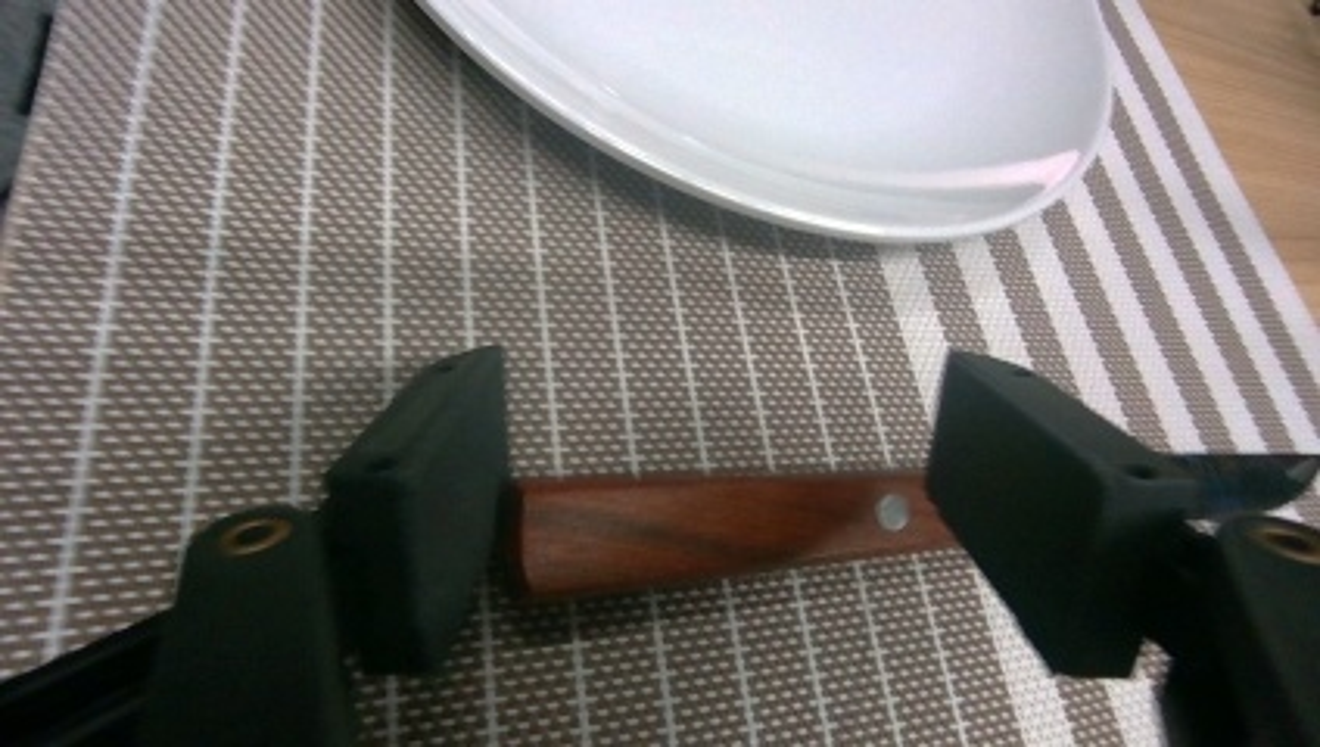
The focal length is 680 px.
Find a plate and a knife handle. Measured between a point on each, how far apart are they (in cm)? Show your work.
Plate: at (873, 119), depth ~ 16.6 cm
Knife handle: at (611, 536), depth ~ 9.5 cm
Offset across the image ~ 10.4 cm
Depth offset = 16.6 - 9.5 = 7.1 cm
Straight-line distance = sqrt(offset across the image**2 + depth offset**2) = sqrt(10.4**2 + 7.1**2) = 12.6 cm
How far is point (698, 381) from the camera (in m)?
0.12
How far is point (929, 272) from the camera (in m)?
0.15
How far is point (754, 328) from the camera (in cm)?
13.1
